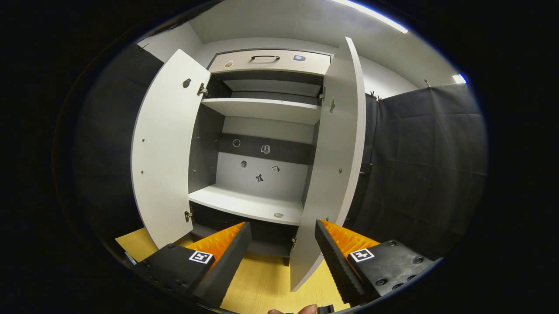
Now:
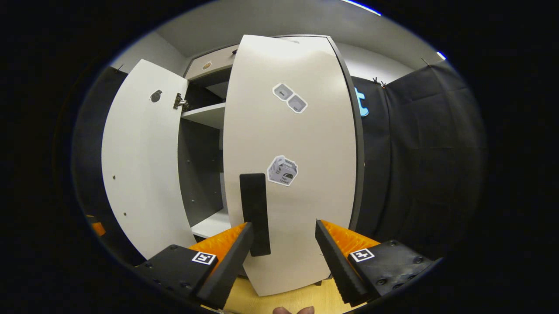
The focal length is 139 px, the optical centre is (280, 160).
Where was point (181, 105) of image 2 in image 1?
[203, 93]
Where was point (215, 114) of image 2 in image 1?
[228, 104]
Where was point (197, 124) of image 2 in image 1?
[209, 109]
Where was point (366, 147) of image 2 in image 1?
hidden
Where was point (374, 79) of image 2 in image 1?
[371, 93]
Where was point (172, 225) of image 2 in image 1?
[175, 190]
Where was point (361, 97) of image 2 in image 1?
hidden
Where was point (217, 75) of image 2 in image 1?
[236, 73]
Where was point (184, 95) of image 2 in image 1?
[206, 85]
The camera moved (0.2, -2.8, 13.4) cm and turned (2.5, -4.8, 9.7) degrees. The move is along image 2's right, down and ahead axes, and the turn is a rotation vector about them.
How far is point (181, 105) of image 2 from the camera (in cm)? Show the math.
Same point in image 1: (203, 93)
Lens distortion: too large to triangulate
Depth: about 31.9 cm
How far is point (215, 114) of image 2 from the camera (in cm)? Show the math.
Same point in image 1: (228, 104)
Lens distortion: too large to triangulate
Depth: about 36.9 cm
